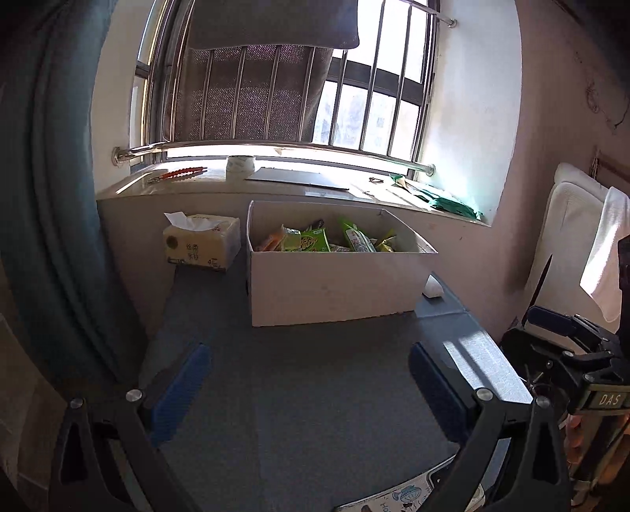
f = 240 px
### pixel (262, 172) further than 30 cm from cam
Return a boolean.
true

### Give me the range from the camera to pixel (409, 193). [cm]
77.2

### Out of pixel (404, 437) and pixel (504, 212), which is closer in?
pixel (404, 437)

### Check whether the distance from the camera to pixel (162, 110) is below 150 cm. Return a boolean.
true

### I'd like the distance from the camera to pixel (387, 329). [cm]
36.5

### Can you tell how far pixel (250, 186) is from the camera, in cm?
54.6

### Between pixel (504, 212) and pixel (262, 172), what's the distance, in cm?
83.2

